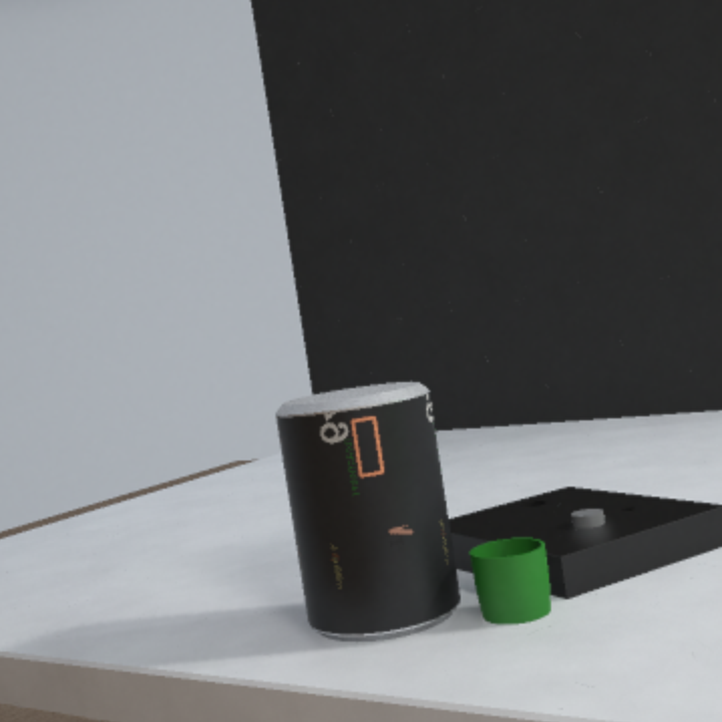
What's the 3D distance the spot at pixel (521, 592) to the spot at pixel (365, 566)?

Around 2.8 inches

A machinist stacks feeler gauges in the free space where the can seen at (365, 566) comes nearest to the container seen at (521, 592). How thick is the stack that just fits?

Around 0.4 inches

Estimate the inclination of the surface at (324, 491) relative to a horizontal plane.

Around 90 degrees

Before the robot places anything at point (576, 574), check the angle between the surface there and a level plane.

Around 90 degrees

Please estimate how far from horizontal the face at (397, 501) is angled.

Around 90 degrees

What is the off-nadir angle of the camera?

Around 88 degrees

